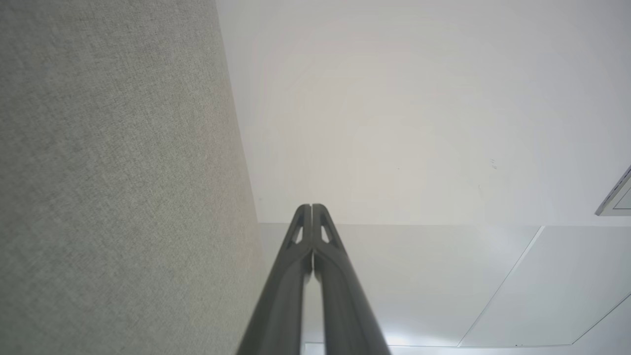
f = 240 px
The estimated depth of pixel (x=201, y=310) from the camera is 25.6cm.
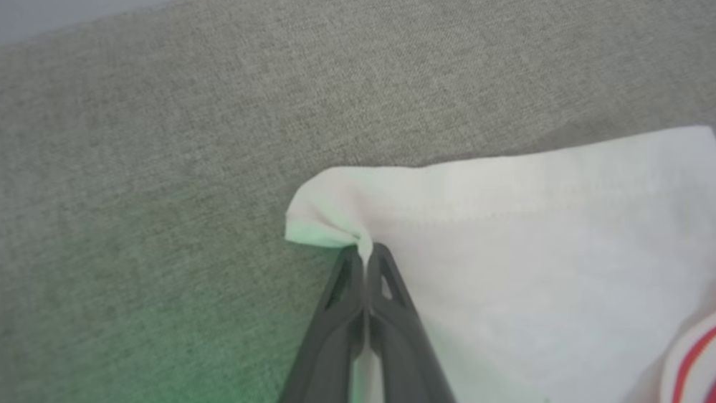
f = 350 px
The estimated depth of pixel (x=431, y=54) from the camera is 12.7cm.
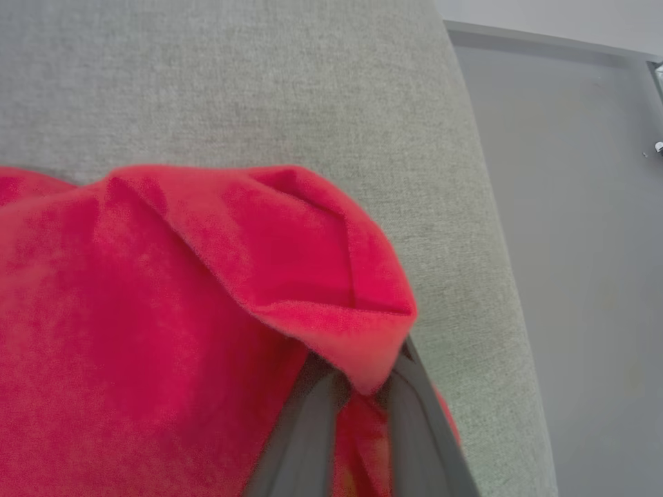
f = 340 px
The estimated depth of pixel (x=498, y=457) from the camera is 15.4cm.
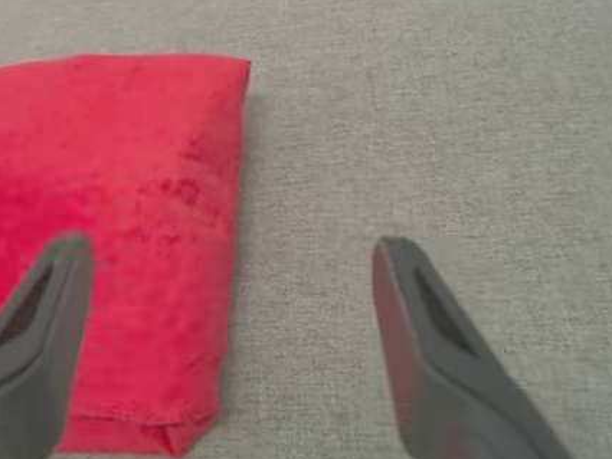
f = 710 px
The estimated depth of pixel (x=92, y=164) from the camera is 23.3cm.
